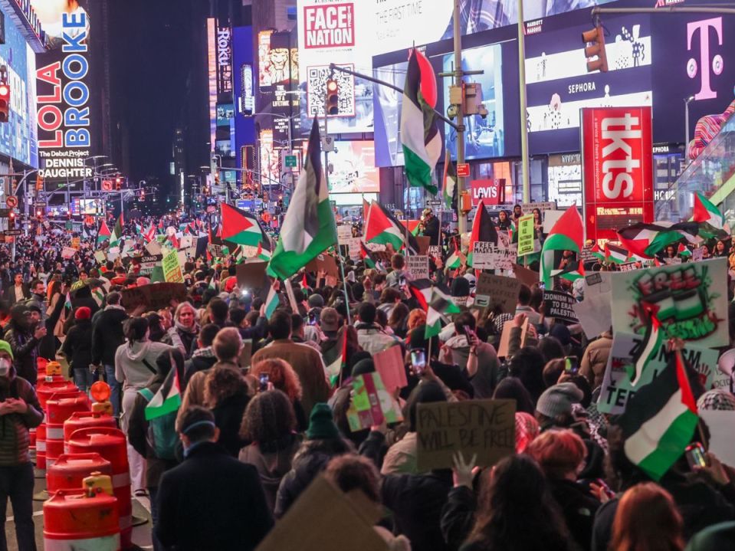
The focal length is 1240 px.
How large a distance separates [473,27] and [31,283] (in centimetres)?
4637

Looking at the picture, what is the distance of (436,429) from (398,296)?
26.8 ft

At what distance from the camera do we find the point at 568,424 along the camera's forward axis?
6.68m

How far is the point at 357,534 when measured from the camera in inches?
95.0

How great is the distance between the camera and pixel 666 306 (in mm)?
7149

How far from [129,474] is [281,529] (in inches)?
313

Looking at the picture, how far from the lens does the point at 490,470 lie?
205 inches

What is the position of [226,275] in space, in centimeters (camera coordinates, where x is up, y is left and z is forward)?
(0, 228, 2010)

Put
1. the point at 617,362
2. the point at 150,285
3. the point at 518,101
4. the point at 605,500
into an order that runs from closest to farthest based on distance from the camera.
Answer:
the point at 605,500
the point at 617,362
the point at 150,285
the point at 518,101

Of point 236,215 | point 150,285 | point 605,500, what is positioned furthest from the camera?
point 236,215

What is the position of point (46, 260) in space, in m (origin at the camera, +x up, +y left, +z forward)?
(0.64, 13.51, 52.22)

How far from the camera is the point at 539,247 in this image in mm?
21280

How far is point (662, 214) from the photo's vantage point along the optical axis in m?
40.0

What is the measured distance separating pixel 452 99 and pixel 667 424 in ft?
65.6

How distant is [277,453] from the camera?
683cm

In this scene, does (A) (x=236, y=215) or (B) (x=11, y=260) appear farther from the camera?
(B) (x=11, y=260)

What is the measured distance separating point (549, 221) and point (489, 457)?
1427 centimetres

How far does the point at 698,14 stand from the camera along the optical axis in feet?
172

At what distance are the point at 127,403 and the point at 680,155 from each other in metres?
47.4

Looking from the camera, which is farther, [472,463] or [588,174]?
[588,174]

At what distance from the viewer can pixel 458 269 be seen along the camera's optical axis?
2060 centimetres

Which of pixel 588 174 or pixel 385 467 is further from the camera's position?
pixel 588 174

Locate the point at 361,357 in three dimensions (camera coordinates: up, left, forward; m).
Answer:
(-0.60, 0.04, 9.10)
